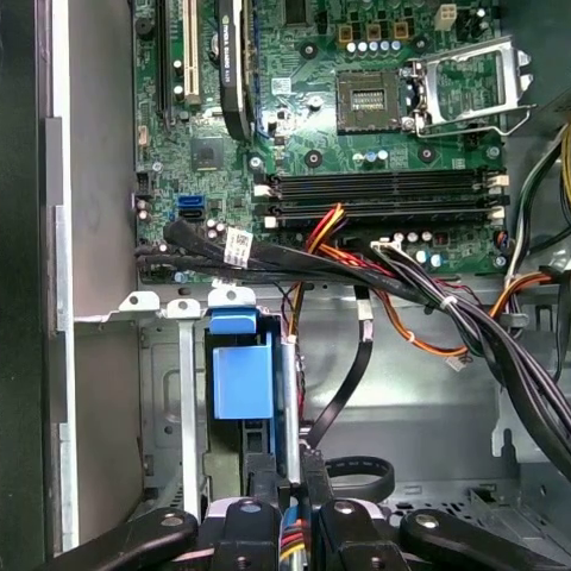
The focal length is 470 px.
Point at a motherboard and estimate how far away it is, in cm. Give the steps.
Pixel: (282, 110)
Opposite edges: (136, 137), (501, 137)
Size in the image = 501 − 136 = 365 px
Real size ≈ 24.2 cm
Distance = focal length × real size / size in the image = 470 × 24.2 / 365 = 31.2 cm
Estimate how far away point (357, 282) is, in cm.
25.4
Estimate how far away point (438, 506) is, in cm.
30.3
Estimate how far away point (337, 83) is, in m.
0.314
